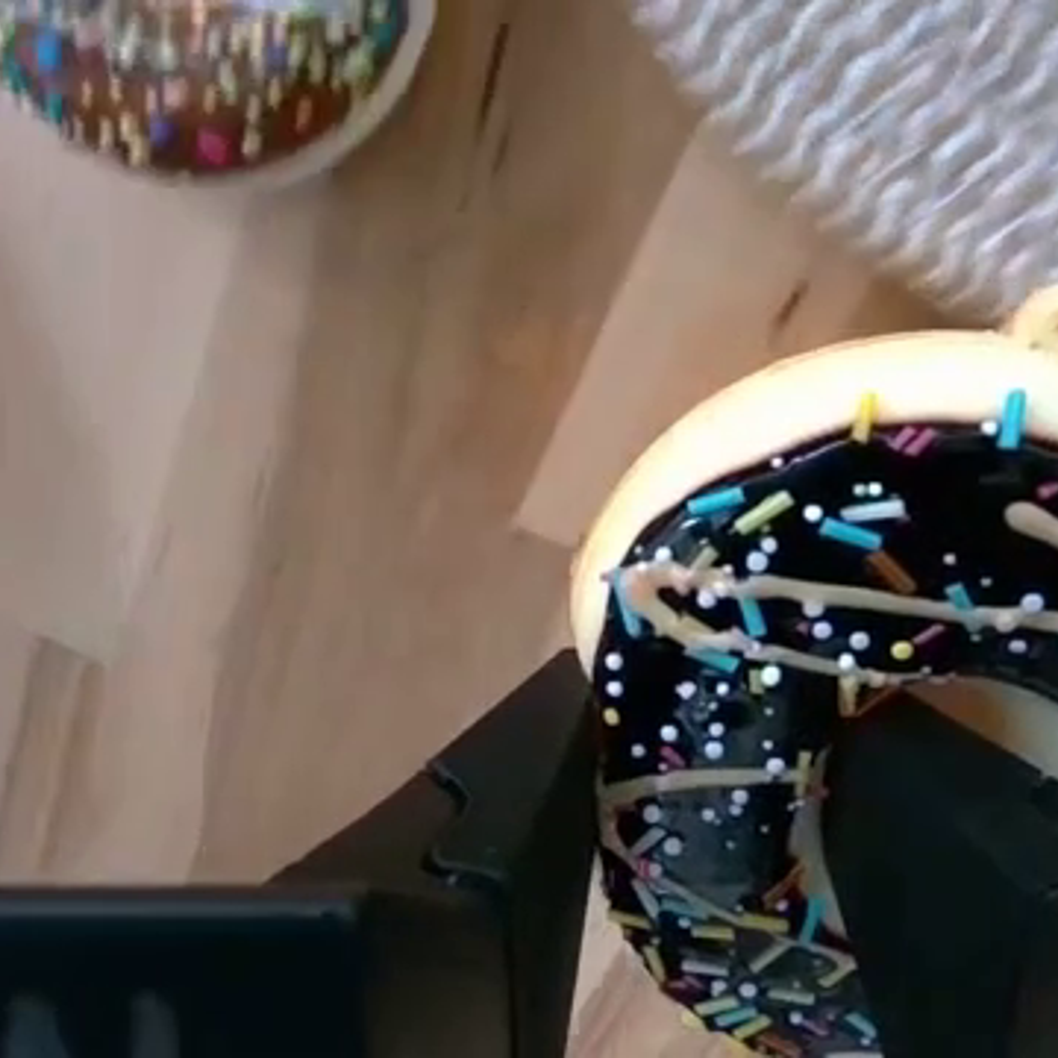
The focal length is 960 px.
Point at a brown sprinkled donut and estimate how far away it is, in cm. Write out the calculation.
Pixel: (192, 69)
Opposite edges: (13, 94), (404, 94)
Apparent size = 404 - 13 = 391 px
Physical size ≈ 3.4 cm
Distance = focal length × physical size / apparent size = 960 × 3.4 / 391 = 8.3 cm
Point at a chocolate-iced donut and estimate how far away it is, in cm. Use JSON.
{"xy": [977, 706], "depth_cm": 8.7}
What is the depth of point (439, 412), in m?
0.109
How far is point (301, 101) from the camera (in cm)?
8.2
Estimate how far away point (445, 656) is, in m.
0.120
